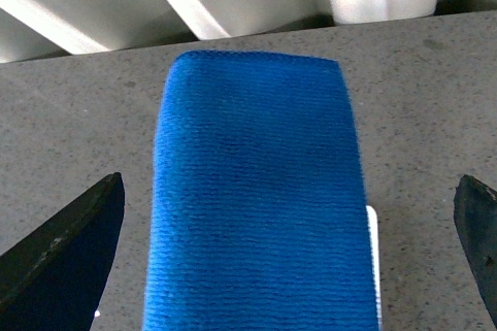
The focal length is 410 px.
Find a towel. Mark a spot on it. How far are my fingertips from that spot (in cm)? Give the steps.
Where the fingertips would meet: at (283, 192), depth ≈ 10.2 cm
Towel: at (259, 202), depth ≈ 16.8 cm
Ahead = object depth - fingertip depth = 16.8 - 10.2 = 6.6 cm
Right of the fingertips ≈ -0.4 cm
Down from the fingertips ≈ 1.8 cm
Total distance = sqrt(ahead^2 + right^2 + down^2) = sqrt(6.6^2 + (-0.4)^2 + 1.8^2) = 6.9 cm
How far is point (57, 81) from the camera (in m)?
0.458
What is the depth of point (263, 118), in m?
0.186
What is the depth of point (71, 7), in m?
0.383
